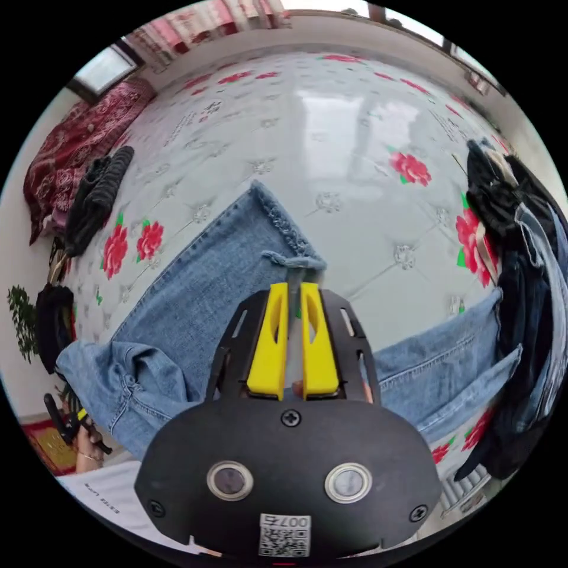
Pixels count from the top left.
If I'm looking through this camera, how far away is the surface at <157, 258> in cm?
23.3
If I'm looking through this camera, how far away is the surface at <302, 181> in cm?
20.4
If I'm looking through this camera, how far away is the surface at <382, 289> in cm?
17.8
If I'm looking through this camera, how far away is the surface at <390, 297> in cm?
17.6
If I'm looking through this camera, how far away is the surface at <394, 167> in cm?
18.6
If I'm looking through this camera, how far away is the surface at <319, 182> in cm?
20.1
